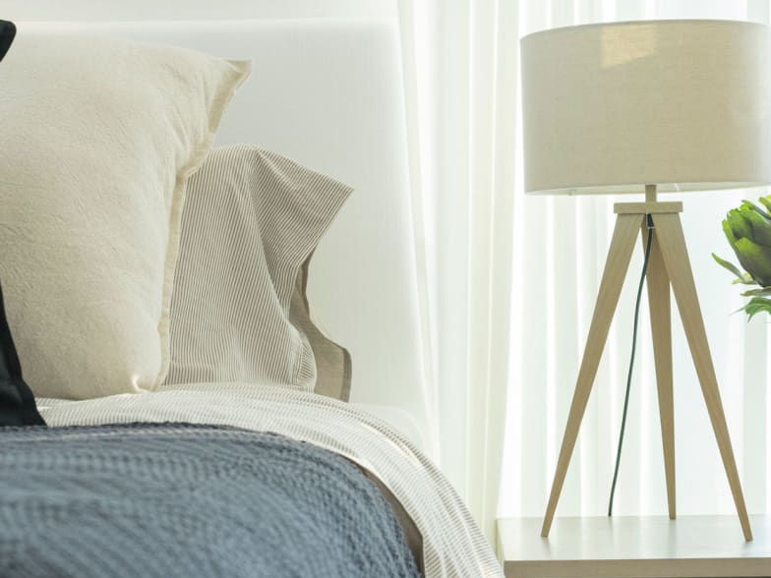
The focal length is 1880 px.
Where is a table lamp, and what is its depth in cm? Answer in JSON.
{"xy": [646, 149], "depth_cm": 219.8}
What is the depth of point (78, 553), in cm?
129.5
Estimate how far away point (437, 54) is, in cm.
255.2
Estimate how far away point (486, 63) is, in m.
2.541
